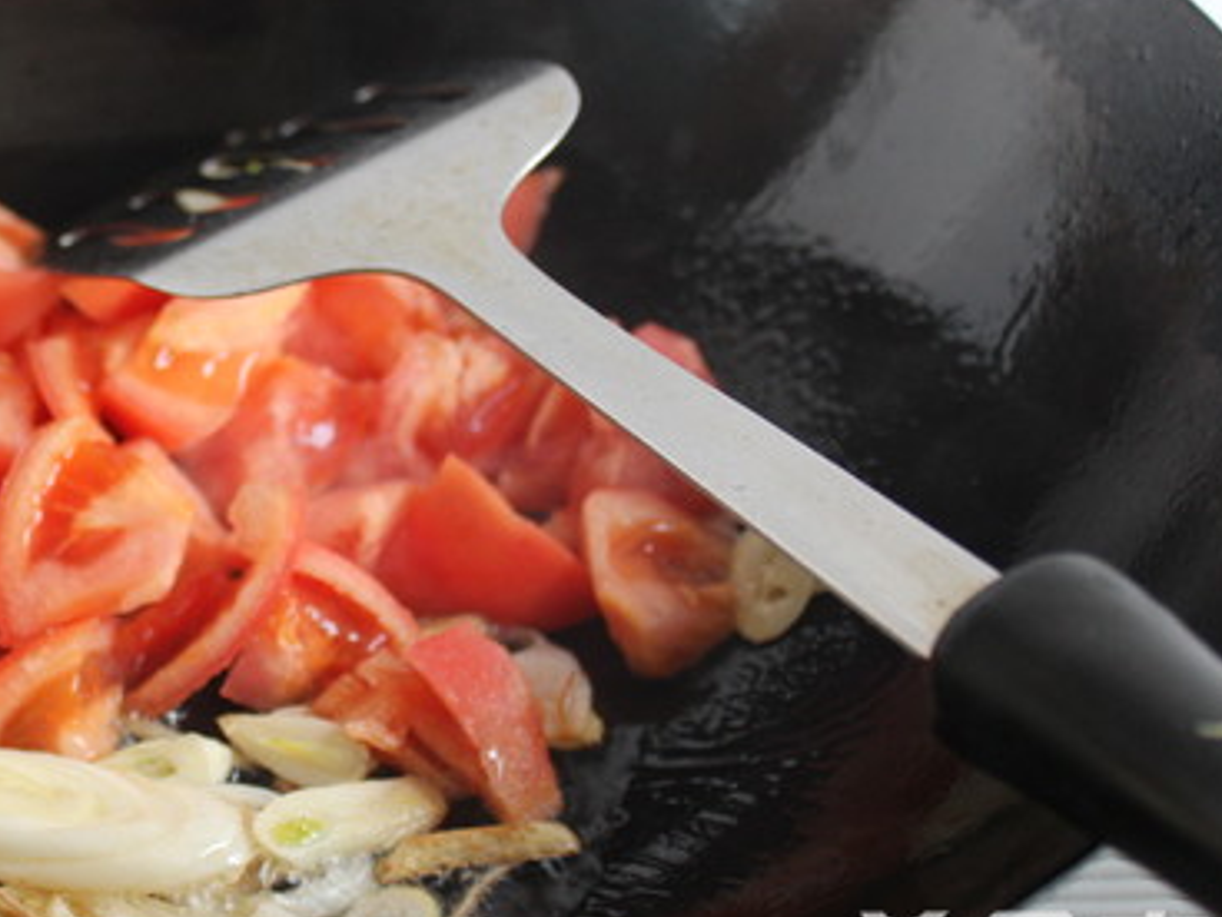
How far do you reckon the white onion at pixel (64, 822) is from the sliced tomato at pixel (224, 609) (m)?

0.047

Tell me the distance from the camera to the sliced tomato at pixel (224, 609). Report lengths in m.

0.450

